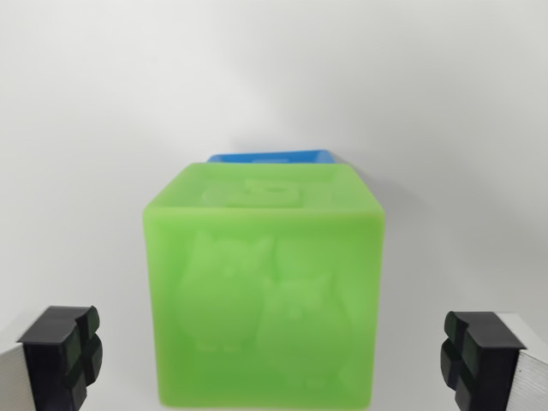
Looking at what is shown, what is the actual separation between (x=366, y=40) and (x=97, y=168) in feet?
0.433

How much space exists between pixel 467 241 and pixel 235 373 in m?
0.145

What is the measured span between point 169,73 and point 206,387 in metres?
0.133

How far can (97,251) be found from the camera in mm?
210

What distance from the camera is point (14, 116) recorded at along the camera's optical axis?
0.192 meters

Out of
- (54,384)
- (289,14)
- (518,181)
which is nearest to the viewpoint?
(54,384)

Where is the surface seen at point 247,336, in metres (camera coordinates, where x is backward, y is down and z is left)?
(-0.106, 0.032, 0.008)

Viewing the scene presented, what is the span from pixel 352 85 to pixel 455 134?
2.03 inches

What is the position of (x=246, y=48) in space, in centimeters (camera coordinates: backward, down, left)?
(-18.5, -6.7, 1.5)

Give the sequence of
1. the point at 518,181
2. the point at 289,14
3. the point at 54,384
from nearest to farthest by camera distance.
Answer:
1. the point at 54,384
2. the point at 289,14
3. the point at 518,181

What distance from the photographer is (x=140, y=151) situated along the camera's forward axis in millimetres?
197

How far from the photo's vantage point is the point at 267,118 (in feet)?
0.634

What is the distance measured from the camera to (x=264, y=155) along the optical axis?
19.2 centimetres

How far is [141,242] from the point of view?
8.22 inches

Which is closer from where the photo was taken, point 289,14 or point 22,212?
point 289,14

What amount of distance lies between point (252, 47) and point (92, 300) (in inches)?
5.68

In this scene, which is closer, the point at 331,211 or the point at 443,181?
the point at 331,211

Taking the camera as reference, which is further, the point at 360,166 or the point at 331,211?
the point at 360,166

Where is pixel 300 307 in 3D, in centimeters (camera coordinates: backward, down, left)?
(-10.4, 2.4, -0.5)

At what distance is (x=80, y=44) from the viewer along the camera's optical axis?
0.605 feet

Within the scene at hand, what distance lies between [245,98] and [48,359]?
133 mm

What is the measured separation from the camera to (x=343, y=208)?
0.102 metres

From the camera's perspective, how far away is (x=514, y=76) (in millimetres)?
189
